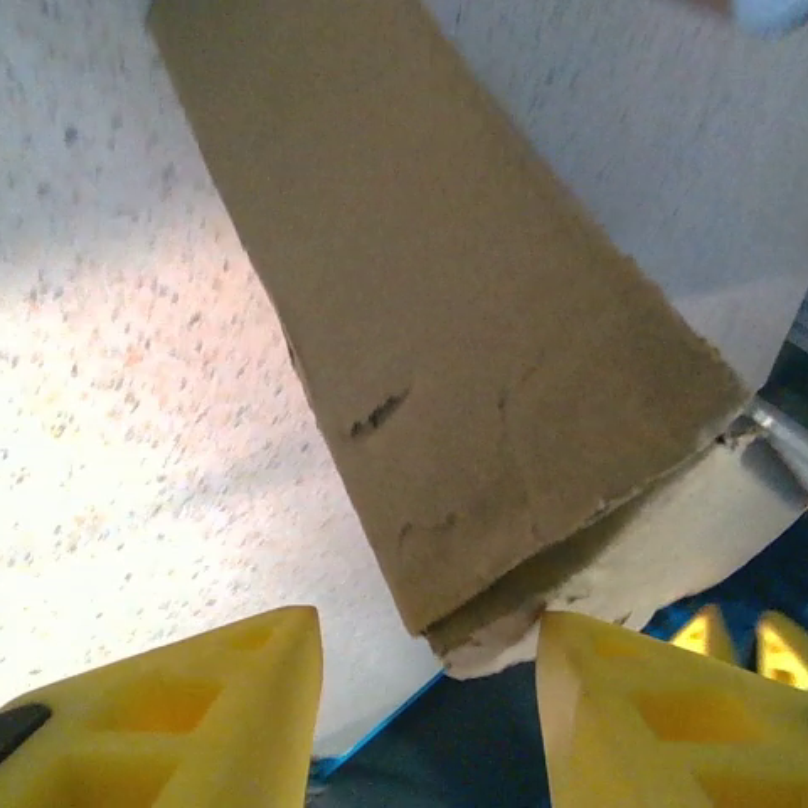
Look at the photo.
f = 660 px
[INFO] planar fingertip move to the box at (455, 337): right by 3 millimeters, up by 40 millimeters
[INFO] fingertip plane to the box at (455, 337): 17 millimeters
